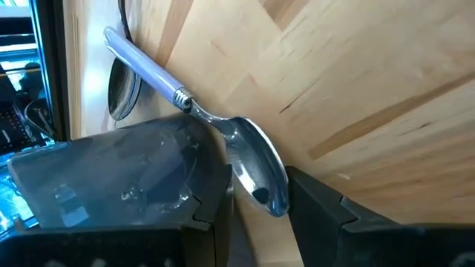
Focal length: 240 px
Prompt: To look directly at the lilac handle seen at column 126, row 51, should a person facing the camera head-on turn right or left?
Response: Right

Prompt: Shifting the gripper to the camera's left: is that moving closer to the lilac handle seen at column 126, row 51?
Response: Yes

